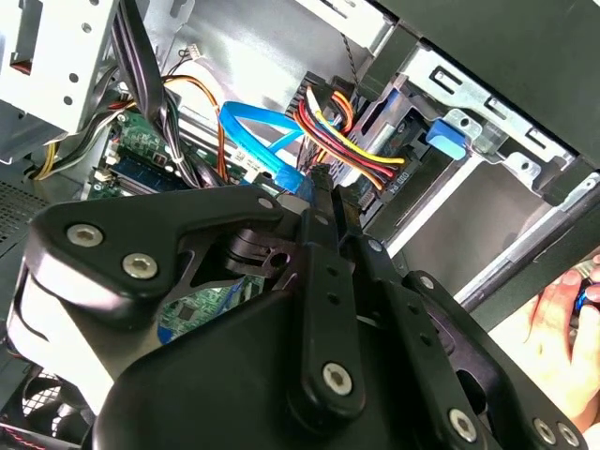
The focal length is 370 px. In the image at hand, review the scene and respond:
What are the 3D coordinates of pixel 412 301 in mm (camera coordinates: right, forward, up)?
(29, 96, -20)

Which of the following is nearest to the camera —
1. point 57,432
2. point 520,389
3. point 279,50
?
point 520,389

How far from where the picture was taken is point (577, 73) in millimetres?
127

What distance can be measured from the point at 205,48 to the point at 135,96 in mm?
99

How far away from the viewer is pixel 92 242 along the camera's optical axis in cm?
6.9

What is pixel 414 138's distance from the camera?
16.0 cm

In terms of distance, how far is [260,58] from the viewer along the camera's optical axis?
0.286 metres

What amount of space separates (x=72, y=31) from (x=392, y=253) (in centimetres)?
16.5

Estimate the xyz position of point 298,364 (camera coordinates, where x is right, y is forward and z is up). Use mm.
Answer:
(0, 64, -24)

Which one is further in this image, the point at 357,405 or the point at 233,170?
the point at 233,170

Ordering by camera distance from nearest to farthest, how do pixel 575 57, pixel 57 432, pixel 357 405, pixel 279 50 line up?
1. pixel 357 405
2. pixel 575 57
3. pixel 279 50
4. pixel 57 432

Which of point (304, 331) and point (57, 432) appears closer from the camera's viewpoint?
point (304, 331)

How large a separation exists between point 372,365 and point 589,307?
0.366 metres

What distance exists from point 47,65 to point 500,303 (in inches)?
8.75

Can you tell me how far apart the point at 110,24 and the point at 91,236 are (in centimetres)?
10.5

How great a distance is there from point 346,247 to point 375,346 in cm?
5.0

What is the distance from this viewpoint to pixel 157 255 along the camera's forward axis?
2.92 inches

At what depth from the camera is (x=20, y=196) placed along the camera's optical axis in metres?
0.294

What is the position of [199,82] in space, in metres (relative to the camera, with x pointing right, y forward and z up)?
(-0.074, 0.277, 0.106)

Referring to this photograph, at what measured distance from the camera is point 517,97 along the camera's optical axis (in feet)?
0.433

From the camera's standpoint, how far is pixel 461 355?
0.102 meters

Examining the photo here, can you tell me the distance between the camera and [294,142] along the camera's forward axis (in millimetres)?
315

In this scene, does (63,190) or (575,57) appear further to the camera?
(63,190)
